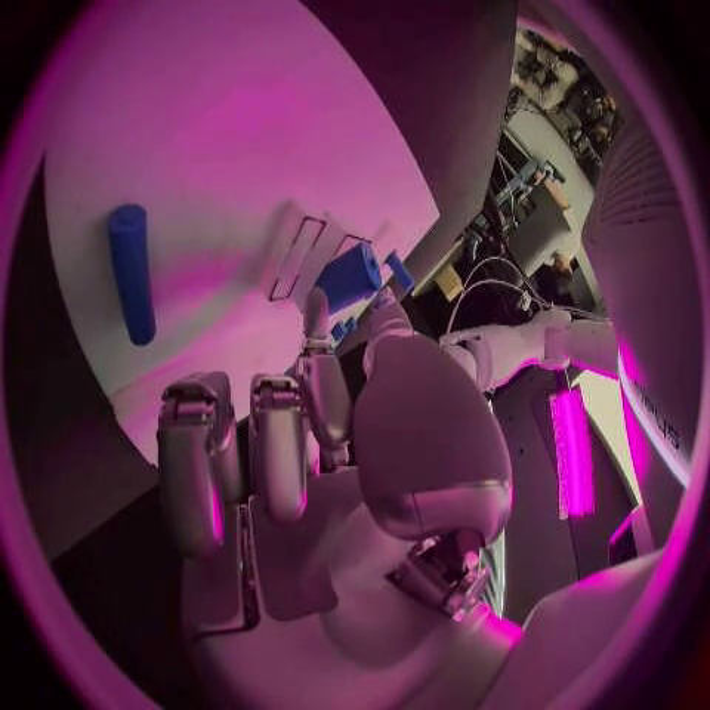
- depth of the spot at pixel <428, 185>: 18.0 centimetres
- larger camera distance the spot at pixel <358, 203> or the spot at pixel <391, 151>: the spot at pixel <358, 203>
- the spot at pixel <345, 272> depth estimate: 13.0 centimetres
